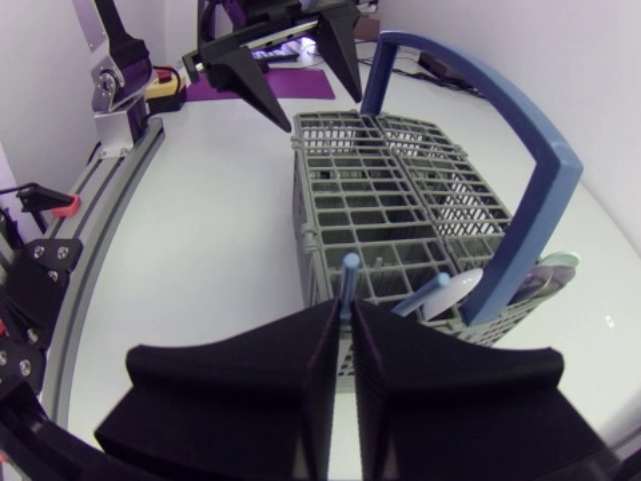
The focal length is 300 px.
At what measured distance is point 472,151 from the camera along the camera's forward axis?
0.52m

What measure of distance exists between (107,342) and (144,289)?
0.221 feet

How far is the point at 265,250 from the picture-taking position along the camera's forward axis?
1.009 feet

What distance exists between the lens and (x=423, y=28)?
46.83 inches

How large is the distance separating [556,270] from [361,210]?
116 mm

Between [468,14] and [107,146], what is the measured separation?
1.25 meters

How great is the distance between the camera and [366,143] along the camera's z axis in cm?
23.8

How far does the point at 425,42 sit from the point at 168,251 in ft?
0.97

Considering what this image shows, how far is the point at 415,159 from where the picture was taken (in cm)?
22.2

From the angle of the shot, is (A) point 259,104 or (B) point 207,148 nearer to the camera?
(A) point 259,104

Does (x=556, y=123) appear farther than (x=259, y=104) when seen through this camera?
Yes

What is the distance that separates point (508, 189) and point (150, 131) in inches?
23.13

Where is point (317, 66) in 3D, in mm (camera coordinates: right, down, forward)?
(-20, -512, 792)

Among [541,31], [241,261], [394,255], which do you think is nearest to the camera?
[394,255]

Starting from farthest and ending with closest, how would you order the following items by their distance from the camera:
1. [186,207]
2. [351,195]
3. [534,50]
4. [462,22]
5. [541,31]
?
1. [462,22]
2. [534,50]
3. [541,31]
4. [186,207]
5. [351,195]

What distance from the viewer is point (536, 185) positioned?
0.278 feet

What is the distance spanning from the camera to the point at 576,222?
0.40 metres

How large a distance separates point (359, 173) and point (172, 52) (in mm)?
2903

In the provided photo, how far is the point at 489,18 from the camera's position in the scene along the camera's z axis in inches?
28.42

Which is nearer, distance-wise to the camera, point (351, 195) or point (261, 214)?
point (351, 195)

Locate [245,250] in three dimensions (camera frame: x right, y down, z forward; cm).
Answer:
(-7.7, 1.1, 30.5)

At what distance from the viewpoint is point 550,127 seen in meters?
0.08

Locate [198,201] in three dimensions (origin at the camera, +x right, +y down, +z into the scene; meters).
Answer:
(-0.151, -0.046, 0.350)
